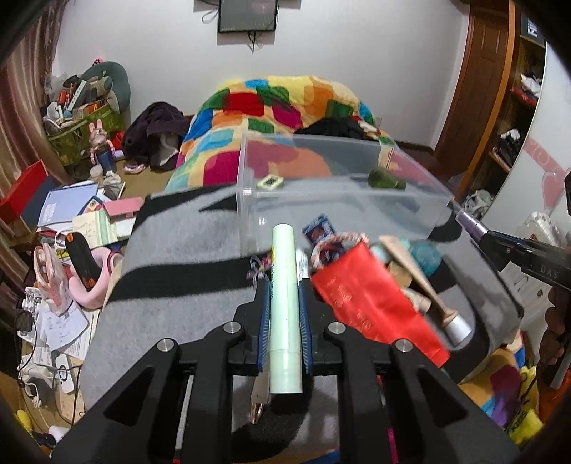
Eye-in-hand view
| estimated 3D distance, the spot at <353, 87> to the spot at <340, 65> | 0.24 m |
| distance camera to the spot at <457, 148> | 1.64 m |
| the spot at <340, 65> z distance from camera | 1.38 m |
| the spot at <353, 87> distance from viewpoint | 1.54 m |
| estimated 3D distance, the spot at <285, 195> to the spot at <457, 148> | 2.44 m |
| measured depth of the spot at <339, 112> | 0.86 m |
